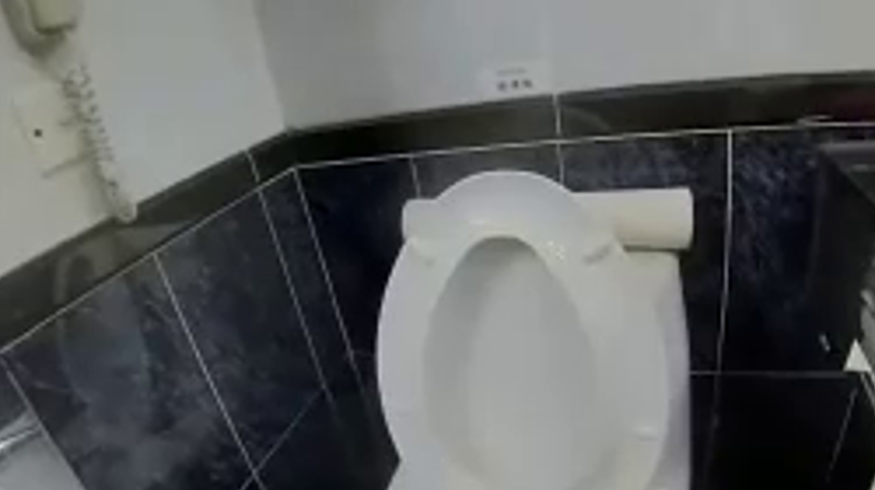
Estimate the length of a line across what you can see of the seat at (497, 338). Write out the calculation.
Actual size: about 34.9 cm
Endpoints: (379, 313), (673, 377)
Size in the image = sqrt((673 - 379)^2 + (377 - 313)^2) = 301 px
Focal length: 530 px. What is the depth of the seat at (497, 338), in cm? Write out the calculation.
Depth = focal length * actual size / size in the image = 530 * 34.9 / 301 = 61.5 cm
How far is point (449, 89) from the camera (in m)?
0.764
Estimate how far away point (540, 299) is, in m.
0.592
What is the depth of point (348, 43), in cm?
79.1
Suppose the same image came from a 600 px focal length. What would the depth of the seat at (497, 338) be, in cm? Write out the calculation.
Depth = focal length * actual size / size in the image = 600 * 34.9 / 301 = 69.6 cm
